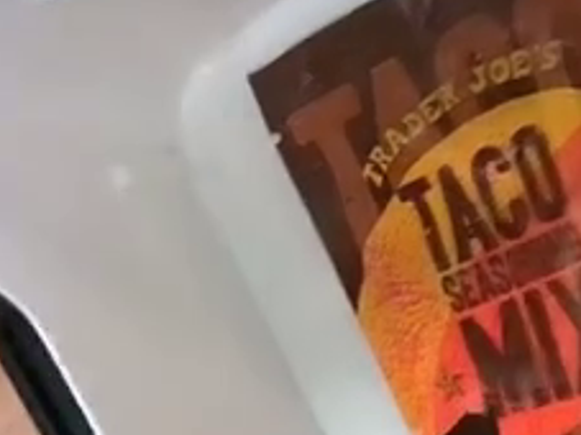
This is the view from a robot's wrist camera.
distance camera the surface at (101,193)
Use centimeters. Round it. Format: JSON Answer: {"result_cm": 20}
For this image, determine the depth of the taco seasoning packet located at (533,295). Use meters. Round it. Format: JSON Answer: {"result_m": 0.16}
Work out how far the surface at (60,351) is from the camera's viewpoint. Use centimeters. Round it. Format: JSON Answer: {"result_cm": 18}
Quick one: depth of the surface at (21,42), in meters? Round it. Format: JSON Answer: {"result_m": 0.17}
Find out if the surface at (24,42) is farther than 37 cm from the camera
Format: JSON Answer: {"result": false}
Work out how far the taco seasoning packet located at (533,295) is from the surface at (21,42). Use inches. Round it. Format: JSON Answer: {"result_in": 4}
